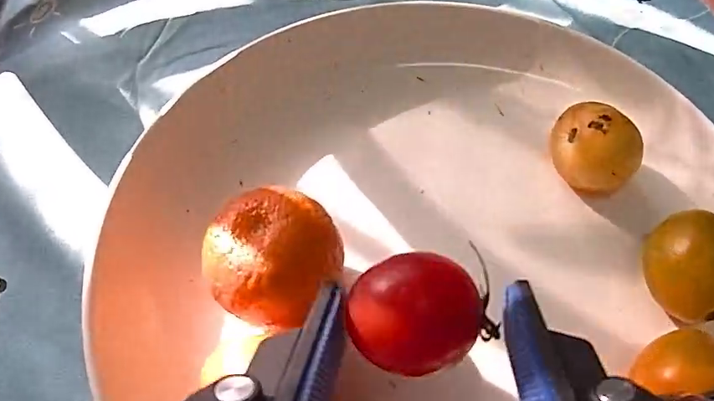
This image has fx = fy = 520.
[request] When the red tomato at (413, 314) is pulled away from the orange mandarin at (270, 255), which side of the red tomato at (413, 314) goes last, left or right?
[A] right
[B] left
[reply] [B] left
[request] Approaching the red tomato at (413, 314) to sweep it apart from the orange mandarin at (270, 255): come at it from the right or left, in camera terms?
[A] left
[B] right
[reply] [A] left
